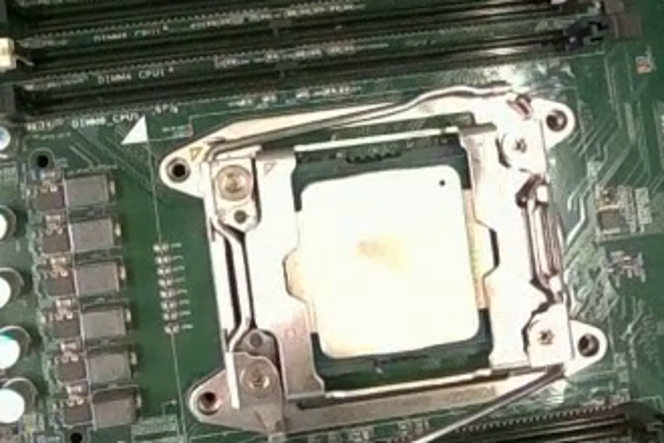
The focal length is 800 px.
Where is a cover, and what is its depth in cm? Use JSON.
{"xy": [256, 270], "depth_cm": 18.7}
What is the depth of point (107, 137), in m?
0.192
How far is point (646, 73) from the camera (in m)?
0.201
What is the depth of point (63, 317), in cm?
18.9
